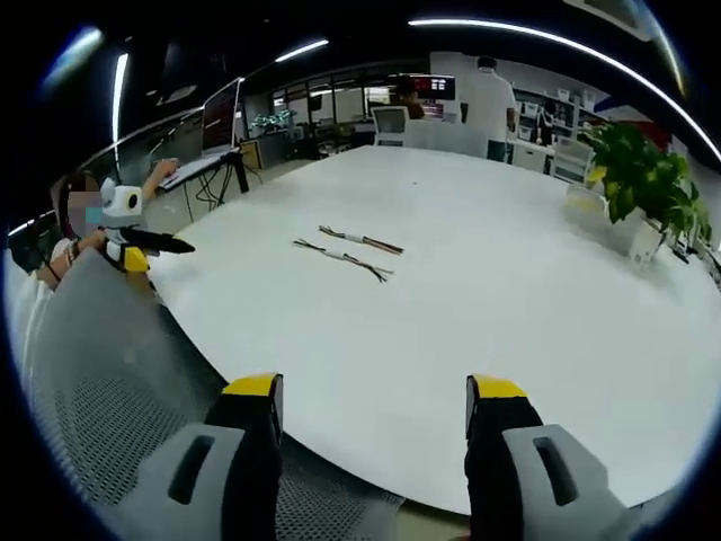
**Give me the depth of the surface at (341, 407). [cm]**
17.6 centimetres

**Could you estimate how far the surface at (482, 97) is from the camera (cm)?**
167.8 centimetres

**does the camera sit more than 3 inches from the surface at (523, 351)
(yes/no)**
Yes

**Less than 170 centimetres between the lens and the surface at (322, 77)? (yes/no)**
No

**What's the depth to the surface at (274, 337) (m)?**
0.235 metres

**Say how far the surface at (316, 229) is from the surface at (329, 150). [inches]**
178.1 inches

